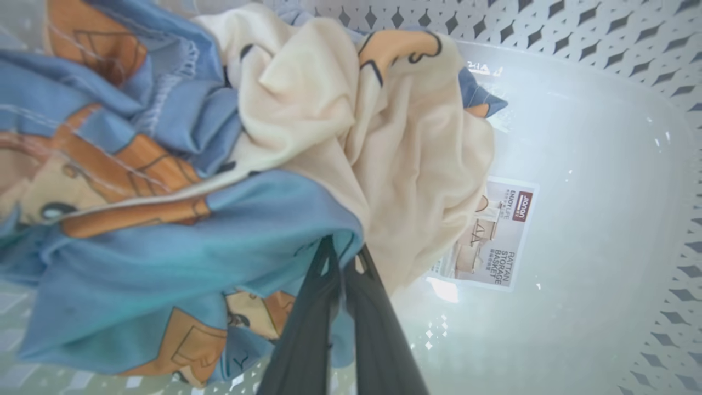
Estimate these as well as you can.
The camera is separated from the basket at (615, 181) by 0.12 m.
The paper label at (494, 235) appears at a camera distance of 0.13 m.
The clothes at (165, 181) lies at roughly 0.06 m from the camera.
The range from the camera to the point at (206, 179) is 0.07 m.
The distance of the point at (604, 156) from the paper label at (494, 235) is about 0.06 m.
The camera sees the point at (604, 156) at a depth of 0.12 m.
